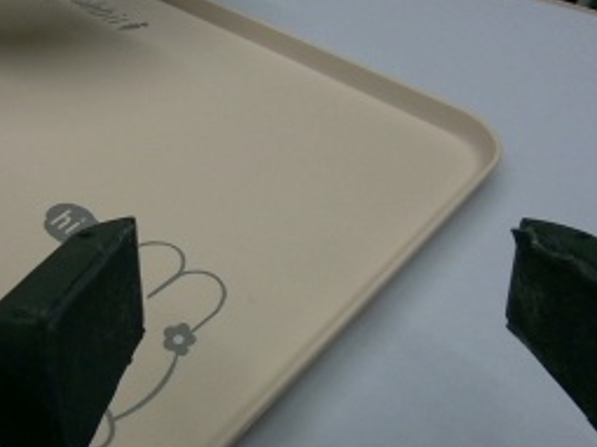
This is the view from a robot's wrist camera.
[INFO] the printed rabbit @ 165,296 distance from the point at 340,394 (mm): 73
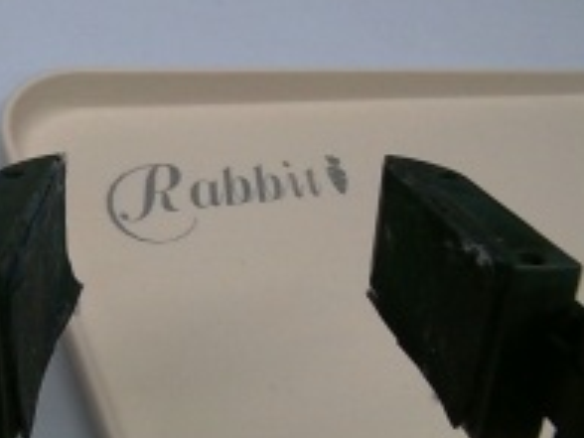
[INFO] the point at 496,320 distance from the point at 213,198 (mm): 141
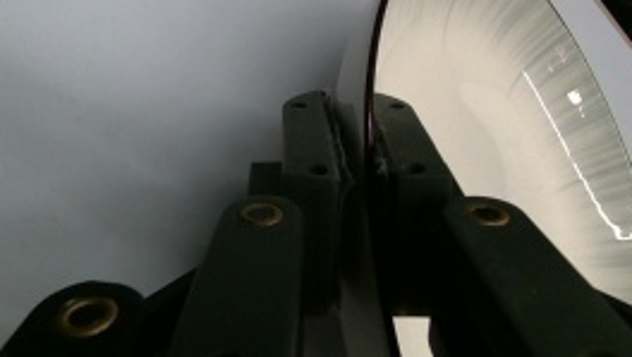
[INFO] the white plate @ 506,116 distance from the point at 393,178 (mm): 143
